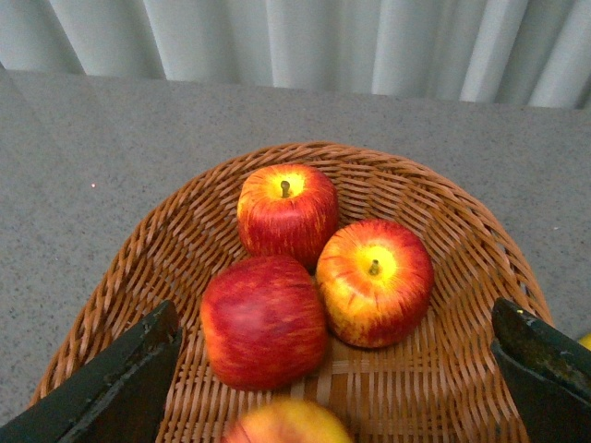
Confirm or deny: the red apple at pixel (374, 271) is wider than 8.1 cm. no
